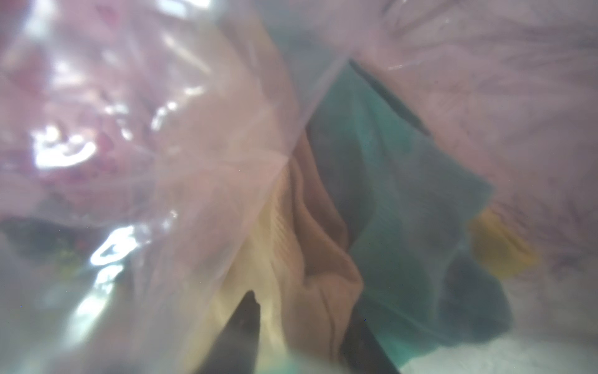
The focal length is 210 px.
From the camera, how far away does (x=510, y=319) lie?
9.8cm

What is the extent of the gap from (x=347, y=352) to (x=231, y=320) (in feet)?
0.134

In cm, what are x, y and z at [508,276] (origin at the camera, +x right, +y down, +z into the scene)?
(10.1, 4.1, 9.9)

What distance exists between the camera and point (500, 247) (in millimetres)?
98

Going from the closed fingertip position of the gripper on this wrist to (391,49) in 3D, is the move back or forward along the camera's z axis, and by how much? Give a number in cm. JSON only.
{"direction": "forward", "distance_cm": 4.3}

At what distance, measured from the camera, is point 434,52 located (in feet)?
0.401

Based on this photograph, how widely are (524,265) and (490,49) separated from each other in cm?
9.8

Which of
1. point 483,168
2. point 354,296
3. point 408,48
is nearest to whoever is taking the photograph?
point 354,296

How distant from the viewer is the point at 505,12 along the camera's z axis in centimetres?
10.2

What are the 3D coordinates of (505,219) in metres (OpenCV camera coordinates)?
(0.101, 0.016, 0.100)

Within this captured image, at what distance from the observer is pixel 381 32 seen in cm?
14.4

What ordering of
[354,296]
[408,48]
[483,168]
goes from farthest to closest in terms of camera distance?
[408,48]
[483,168]
[354,296]

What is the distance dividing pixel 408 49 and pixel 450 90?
37 mm

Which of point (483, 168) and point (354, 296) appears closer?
point (354, 296)

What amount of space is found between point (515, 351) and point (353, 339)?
3.68 inches

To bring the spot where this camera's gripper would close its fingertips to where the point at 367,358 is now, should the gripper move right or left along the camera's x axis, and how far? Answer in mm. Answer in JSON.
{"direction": "right", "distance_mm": 20}

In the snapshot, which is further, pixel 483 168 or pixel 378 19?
pixel 378 19

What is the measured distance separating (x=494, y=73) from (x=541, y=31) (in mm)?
19

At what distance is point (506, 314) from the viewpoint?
9.9 centimetres

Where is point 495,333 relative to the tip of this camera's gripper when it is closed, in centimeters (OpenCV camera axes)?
(9.7, 1.7, 0.6)

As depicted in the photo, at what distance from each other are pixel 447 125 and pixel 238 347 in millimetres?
139

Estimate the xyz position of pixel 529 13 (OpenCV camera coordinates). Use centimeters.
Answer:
(10.8, -7.2, 9.6)

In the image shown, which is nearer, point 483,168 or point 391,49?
point 483,168

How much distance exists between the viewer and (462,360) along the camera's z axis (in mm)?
111

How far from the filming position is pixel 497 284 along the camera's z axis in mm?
100

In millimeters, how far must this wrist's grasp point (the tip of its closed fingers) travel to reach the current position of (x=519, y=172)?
118

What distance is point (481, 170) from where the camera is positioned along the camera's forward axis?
106mm
